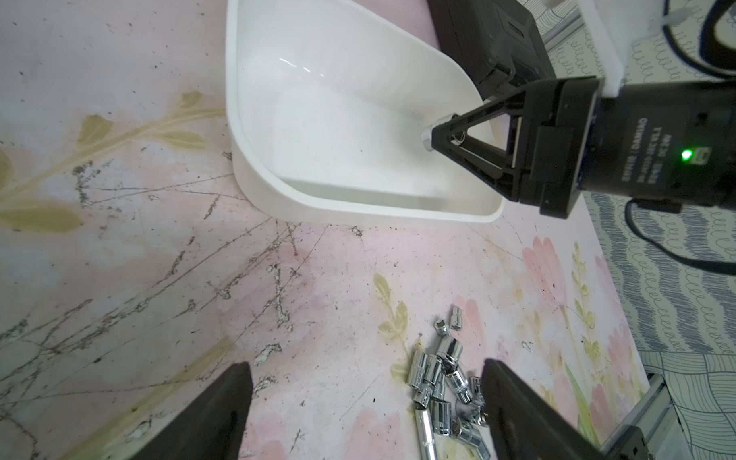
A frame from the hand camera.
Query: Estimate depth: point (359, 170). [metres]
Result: 0.257
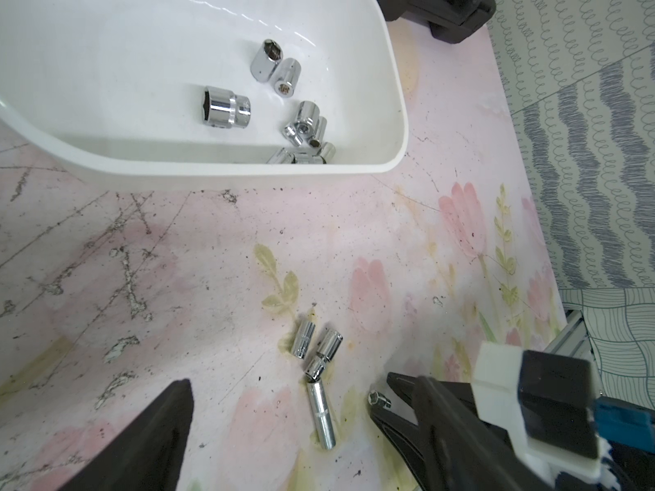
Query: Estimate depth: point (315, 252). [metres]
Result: 0.238
